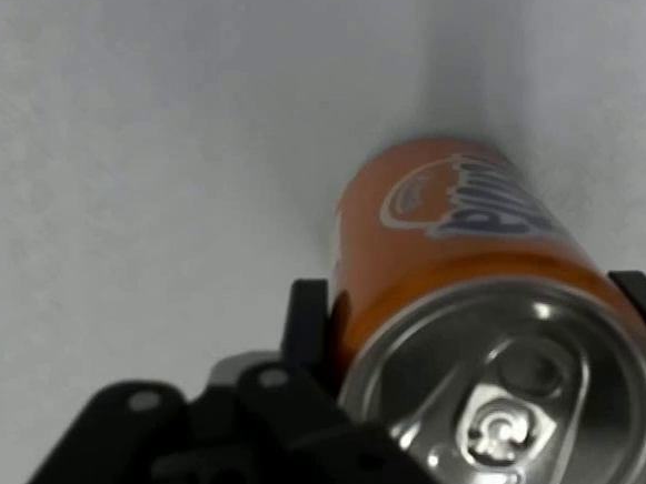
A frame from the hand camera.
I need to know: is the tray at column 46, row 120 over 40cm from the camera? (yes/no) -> no
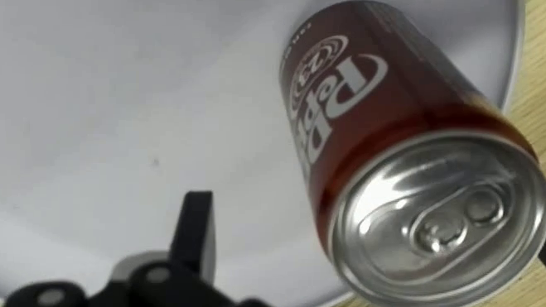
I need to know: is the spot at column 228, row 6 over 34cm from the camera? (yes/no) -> no
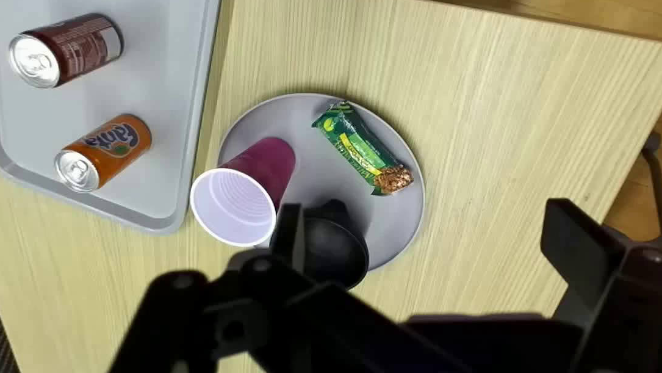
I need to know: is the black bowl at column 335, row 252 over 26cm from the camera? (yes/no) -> yes
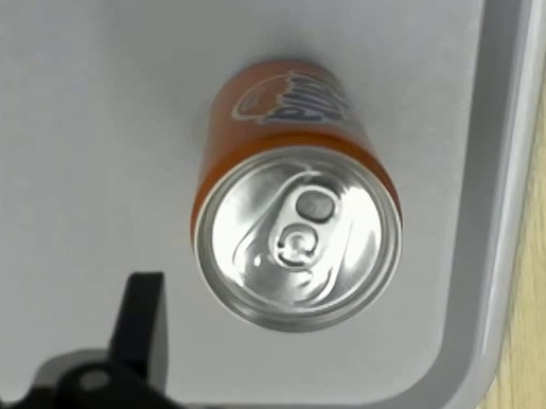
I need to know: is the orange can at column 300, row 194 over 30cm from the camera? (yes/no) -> no
